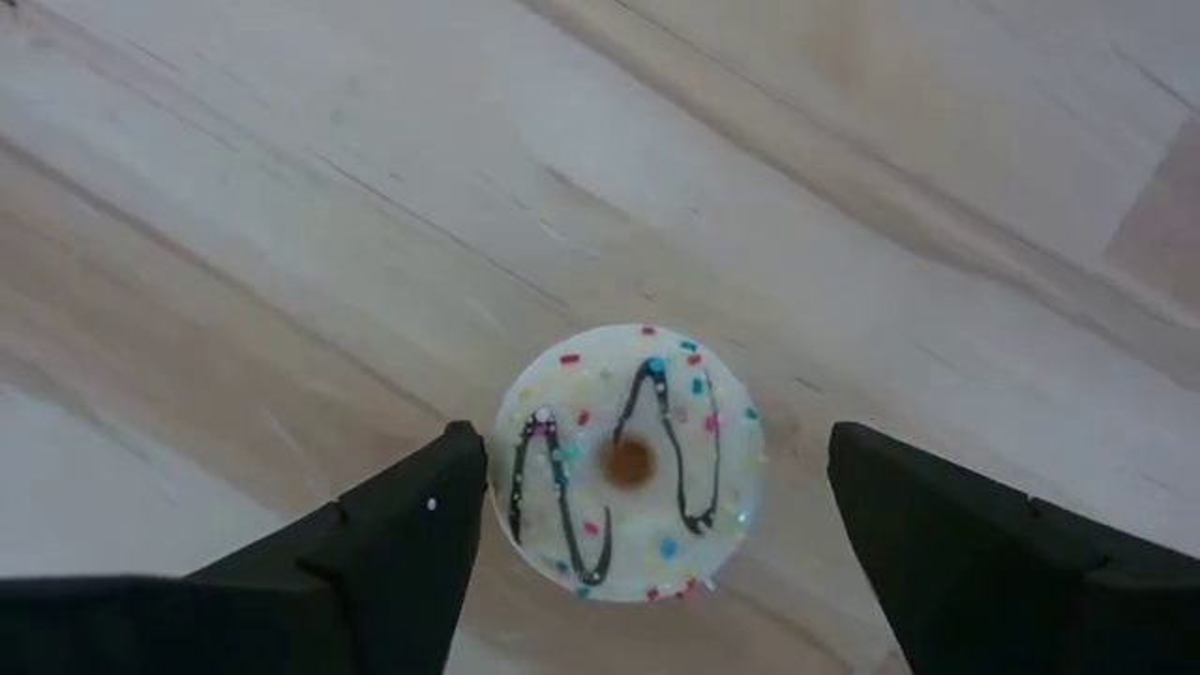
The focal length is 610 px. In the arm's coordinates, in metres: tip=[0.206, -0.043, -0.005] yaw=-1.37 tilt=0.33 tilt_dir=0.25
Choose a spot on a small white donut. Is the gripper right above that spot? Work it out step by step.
Small white donut: pixel (629, 462)
Where the gripper would land: (660, 448)
Error right in the image ≈ -0.005 m
Error up in the image ≈ -0.001 m
Image right, in the arm's axes = (cos(yaw), sin(yaw)) = (cos(-1.37), sin(-1.37)) = (0.199, -0.980)
Image up, in the arm's axes = (-sin(yaw), cos(yaw)) = (0.980, 0.199)
Move = error right × image right + error up × image up = -0.005 × (0.199, -0.980) + (-0.001) × (0.980, 0.199) = (-0.002, 0.005) m
Target = tip + move = (0.206, -0.043) + (-0.002, 0.005) = (0.204, -0.038) m
Length of the move = √((-0.002)² + 0.005²) = 0.005 m
Lined up (within 0.02 m)? 0.005 < 0.02, so yes
